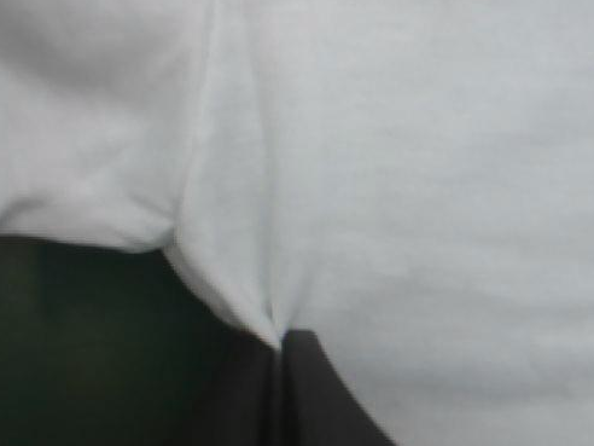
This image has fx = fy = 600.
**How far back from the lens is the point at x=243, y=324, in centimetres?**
Depth: 11.8 centimetres.

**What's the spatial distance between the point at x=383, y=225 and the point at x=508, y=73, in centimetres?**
The distance is about 3.9 centimetres.

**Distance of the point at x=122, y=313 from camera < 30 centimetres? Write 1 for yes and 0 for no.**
1

